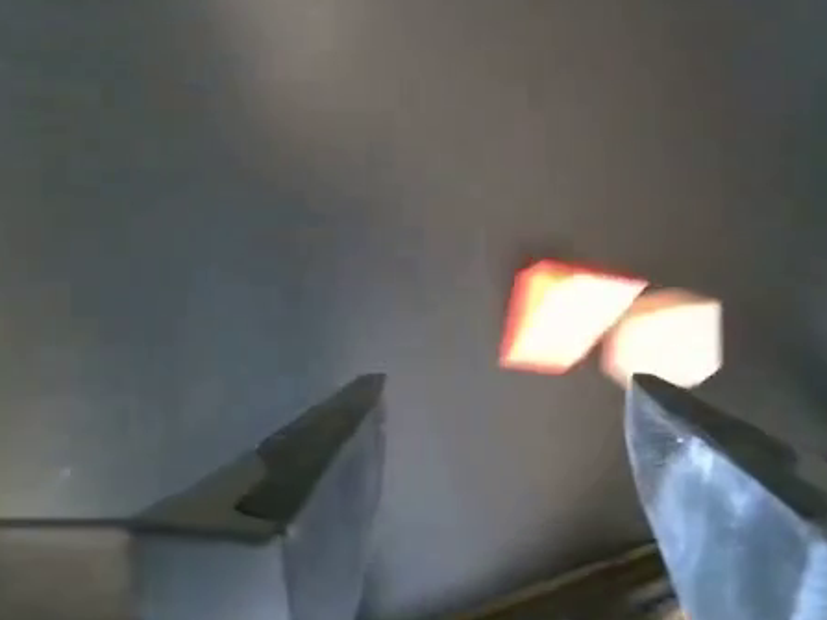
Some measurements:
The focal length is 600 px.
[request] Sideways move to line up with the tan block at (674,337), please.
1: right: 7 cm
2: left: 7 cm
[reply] 1: right: 7 cm
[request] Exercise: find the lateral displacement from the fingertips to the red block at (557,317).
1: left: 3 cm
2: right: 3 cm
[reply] 2: right: 3 cm
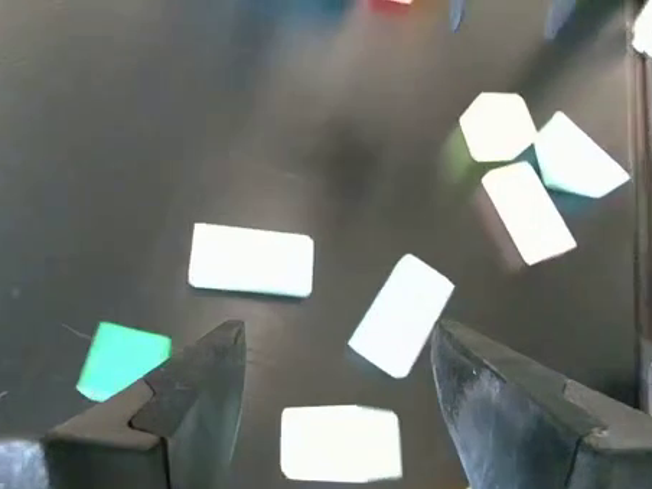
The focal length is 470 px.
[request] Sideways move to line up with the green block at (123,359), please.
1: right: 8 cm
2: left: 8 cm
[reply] 2: left: 8 cm
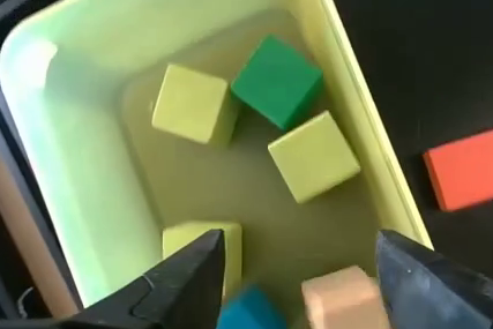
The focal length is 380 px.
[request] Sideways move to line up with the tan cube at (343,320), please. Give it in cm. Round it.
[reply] Right: 2 cm
